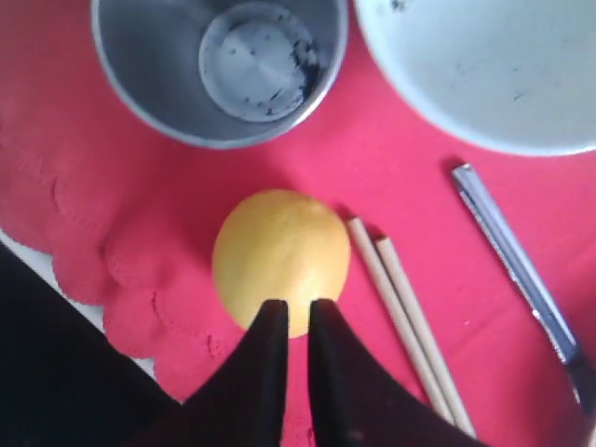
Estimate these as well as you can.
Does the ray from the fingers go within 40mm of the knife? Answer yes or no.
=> No.
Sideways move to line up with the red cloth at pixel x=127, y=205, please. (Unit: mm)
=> Left by 83mm.
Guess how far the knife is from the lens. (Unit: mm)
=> Roughly 216mm.
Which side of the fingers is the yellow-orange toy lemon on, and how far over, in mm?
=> Left by 6mm.
